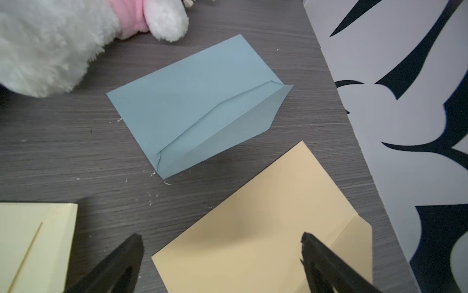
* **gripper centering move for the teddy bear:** left: 135 millimeters / up: 105 millimeters
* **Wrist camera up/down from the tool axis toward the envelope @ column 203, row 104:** up
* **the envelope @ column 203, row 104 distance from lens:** 213 millimeters
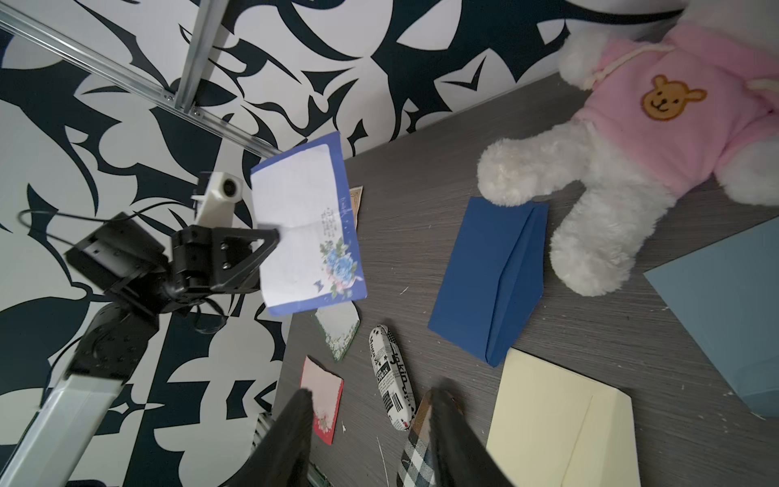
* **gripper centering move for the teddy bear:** right: 254 millimeters / up: 75 millimeters
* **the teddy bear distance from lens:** 230 millimeters
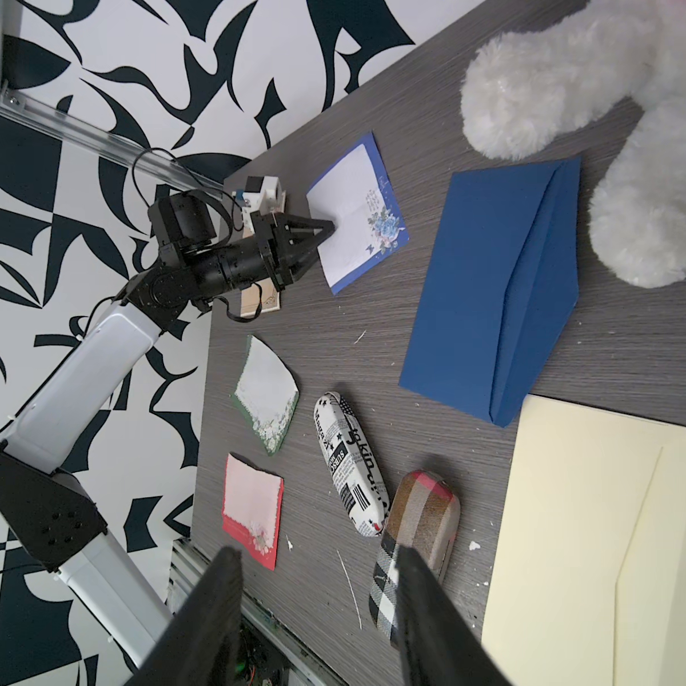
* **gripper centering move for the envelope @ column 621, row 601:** right: 205 millimeters / down: 179 millimeters
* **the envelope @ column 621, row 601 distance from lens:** 266 millimeters
